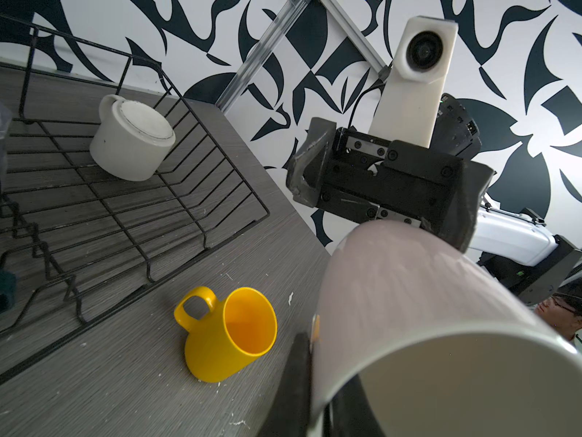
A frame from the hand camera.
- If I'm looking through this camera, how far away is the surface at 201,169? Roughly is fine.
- Roughly 580 mm.
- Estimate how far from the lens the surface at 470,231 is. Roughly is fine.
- That's 104 mm.
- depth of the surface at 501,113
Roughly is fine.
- About 570 mm from the camera.
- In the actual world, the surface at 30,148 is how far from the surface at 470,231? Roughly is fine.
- About 496 mm.
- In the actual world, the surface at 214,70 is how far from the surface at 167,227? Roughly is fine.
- Around 524 mm.
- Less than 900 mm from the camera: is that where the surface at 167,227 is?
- yes
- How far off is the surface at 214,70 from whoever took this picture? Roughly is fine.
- The camera is 736 mm from the surface at 214,70.
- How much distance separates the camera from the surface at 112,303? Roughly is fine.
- I'd estimate 320 mm.
